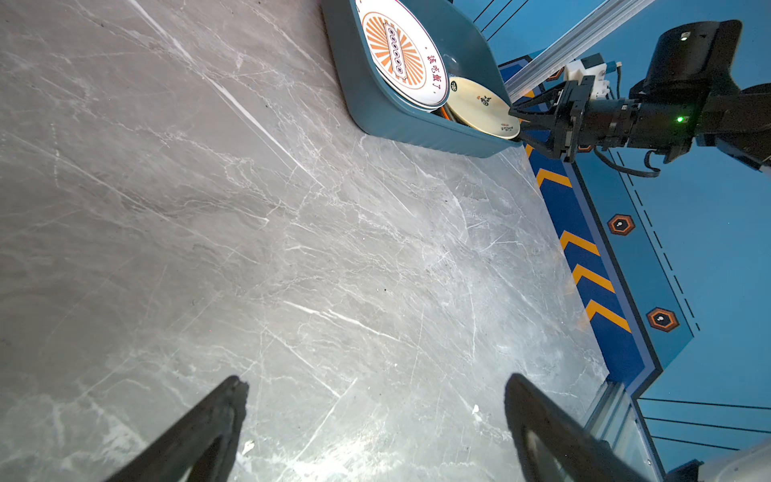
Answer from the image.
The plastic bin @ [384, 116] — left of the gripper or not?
No
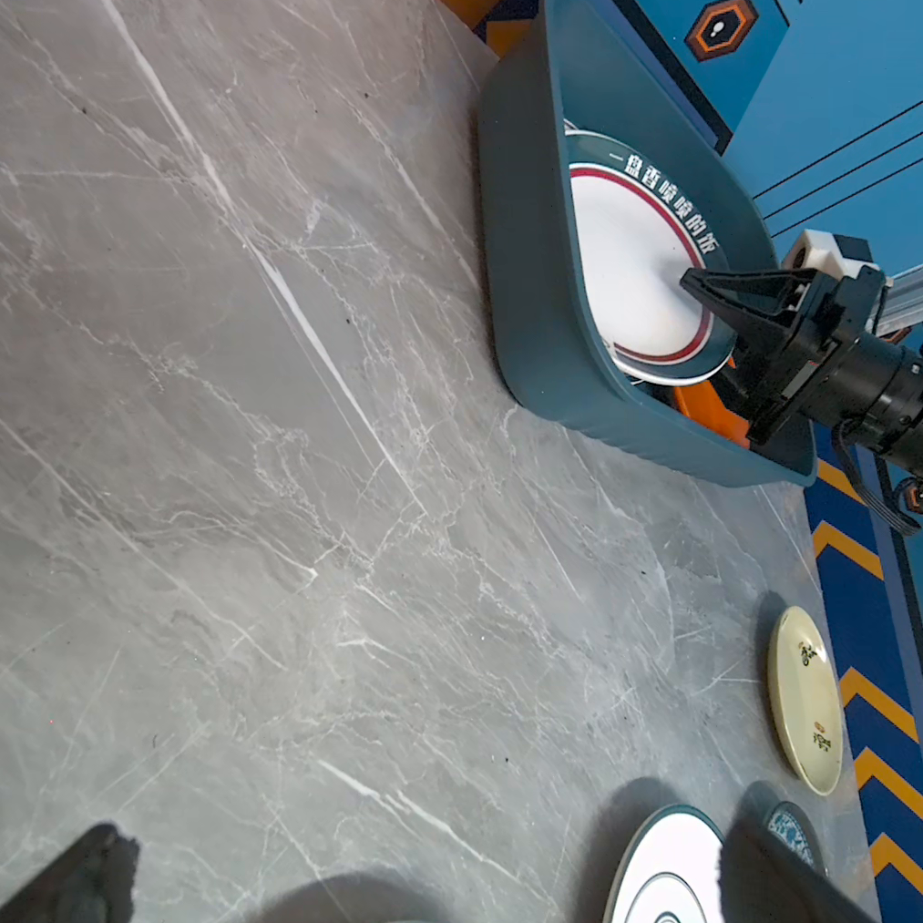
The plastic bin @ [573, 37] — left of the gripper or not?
No
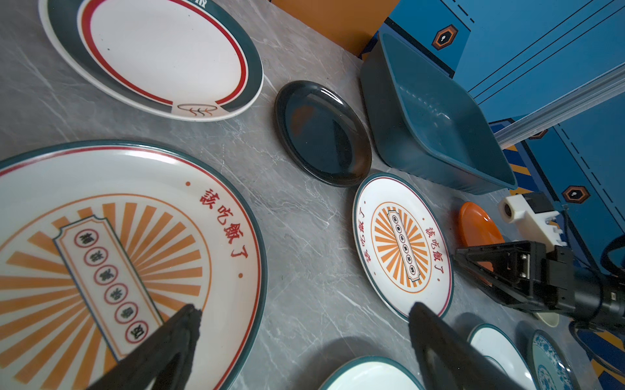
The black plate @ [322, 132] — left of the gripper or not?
No
